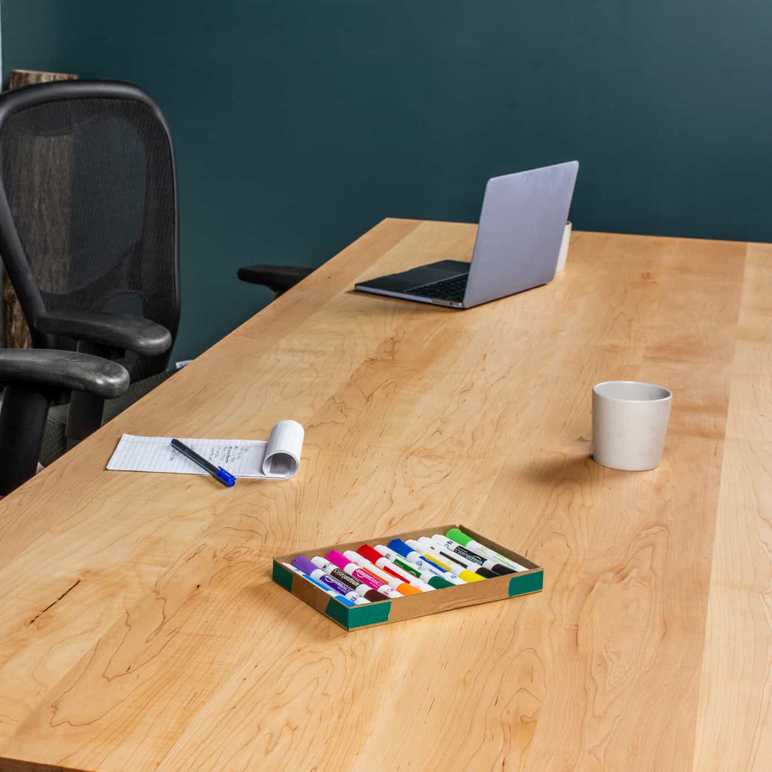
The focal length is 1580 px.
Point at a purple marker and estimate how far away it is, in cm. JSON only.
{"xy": [327, 579], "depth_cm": 139.5}
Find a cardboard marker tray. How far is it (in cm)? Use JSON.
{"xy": [410, 602], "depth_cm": 135.8}
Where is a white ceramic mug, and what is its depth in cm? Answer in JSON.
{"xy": [629, 424], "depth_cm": 165.0}
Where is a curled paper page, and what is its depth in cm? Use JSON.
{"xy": [215, 453], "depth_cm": 167.1}
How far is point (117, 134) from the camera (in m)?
2.419
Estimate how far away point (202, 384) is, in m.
1.904
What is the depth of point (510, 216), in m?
2.274
